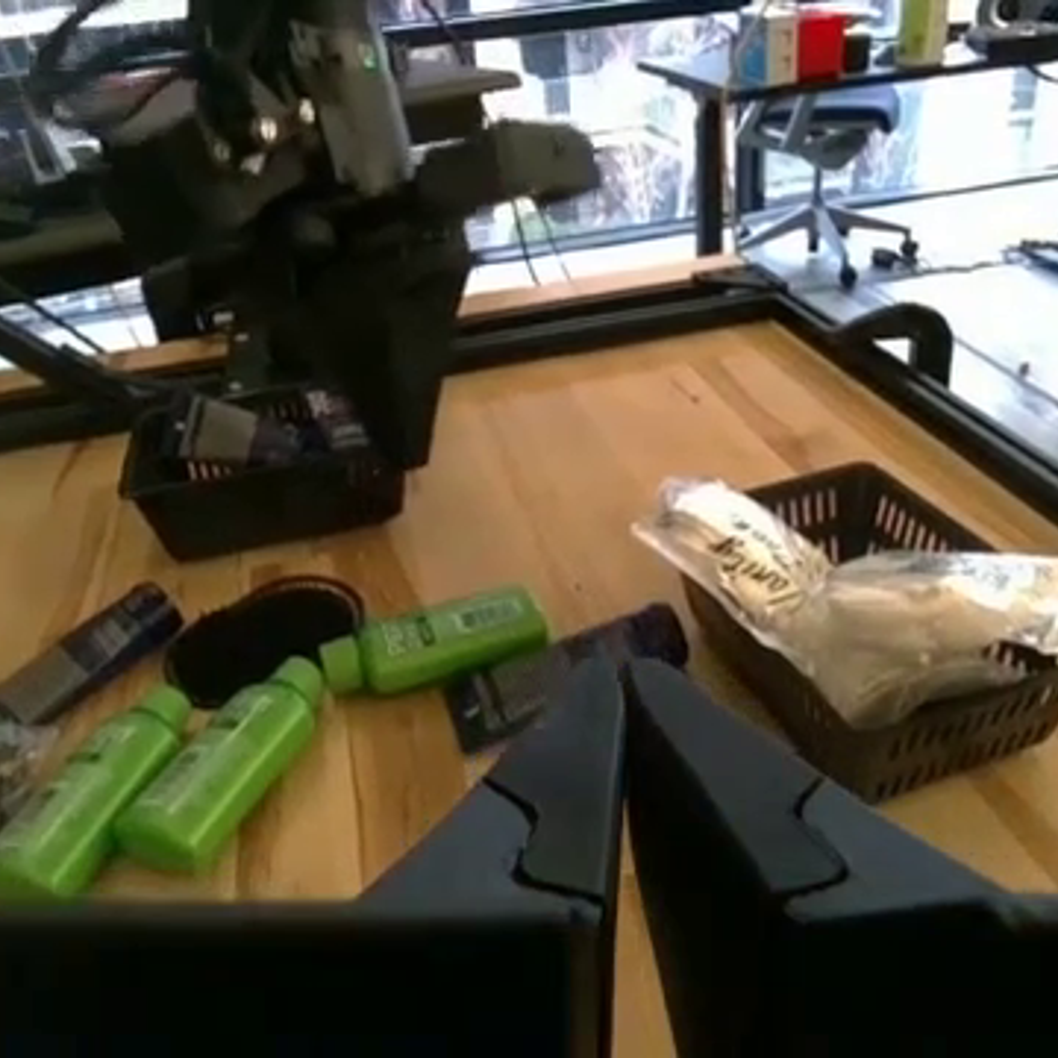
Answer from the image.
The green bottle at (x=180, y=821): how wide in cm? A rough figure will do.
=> 3 centimetres, roughly.
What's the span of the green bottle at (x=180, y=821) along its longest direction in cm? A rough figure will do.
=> Looks like 10 centimetres.
